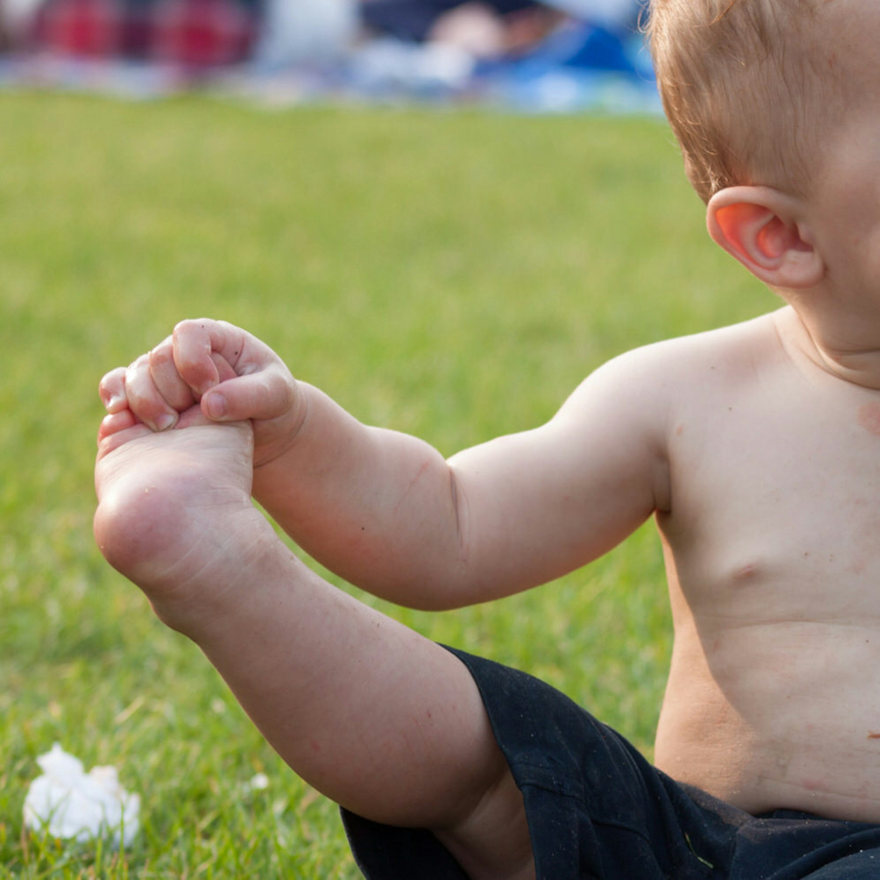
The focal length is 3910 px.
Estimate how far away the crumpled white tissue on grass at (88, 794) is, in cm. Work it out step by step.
Edge pixels: (29, 785), (139, 818)
Real size ≈ 3.9 cm
Size in pixels = √((139 − 29)² + (818 − 785)²) = 115 px
Depth = focal length × real size / size in pixels = 3910 × 3.9 / 115 = 132.6 cm
